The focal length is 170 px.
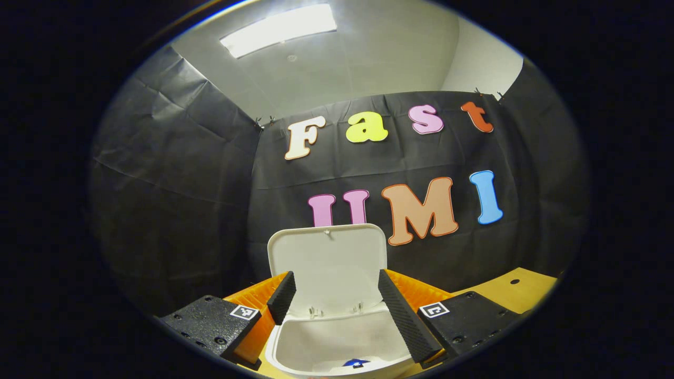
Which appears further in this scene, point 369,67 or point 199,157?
point 369,67

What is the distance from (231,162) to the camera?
0.779 meters

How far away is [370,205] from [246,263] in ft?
2.659

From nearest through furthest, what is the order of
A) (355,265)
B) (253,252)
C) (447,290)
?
(355,265) → (447,290) → (253,252)

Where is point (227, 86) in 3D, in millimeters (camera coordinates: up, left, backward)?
(1490, 1384, -1343)

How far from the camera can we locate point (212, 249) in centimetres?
56.7

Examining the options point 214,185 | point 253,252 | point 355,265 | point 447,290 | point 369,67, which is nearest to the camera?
point 355,265

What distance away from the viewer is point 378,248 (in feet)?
0.743

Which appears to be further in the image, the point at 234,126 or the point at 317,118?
the point at 317,118

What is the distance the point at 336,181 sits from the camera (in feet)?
2.510

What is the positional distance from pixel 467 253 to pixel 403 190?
435 mm

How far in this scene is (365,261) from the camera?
0.730 feet

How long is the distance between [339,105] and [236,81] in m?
1.572

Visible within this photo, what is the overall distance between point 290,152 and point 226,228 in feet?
1.960

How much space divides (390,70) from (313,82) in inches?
38.77

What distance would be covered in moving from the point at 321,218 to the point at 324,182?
194mm

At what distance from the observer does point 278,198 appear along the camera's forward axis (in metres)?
0.845

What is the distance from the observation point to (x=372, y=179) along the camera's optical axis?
71.3 cm

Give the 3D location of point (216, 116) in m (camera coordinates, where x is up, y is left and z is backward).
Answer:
(0.436, 0.627, -0.610)

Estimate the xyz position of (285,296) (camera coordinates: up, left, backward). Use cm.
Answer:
(-9.9, 4.3, -10.8)

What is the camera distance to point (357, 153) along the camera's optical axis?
779 mm

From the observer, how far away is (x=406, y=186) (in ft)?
2.146

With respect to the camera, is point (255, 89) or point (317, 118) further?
point (255, 89)
